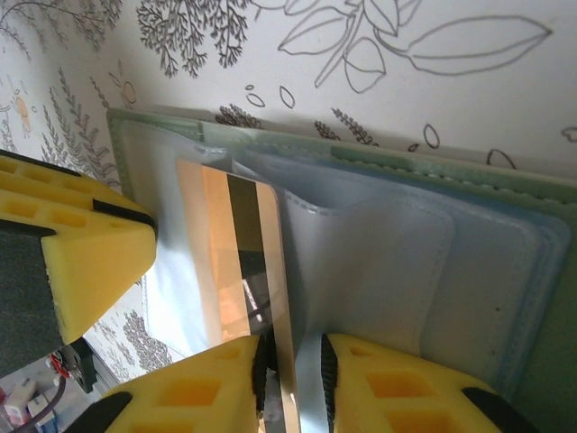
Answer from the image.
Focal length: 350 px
Question: For this image, determine the depth of the spot at pixel (439, 213). Tell me briefly.
Answer: Maybe 6.8 centimeters.

Question: What's the difference between how far the spot at pixel (175, 315) is and how far the spot at pixel (412, 199) is from the camera? Answer in a sentence.
Answer: It's 8.6 centimeters deeper.

Question: Compute the depth of the spot at pixel (334, 164) in camera coordinates. Tell me briefly.
Answer: Depth: 8.0 centimeters.

Question: Tell me the distance from the viewpoint to the spot at pixel (24, 241). Answer in a sentence.
Answer: I'd estimate 8.7 centimeters.

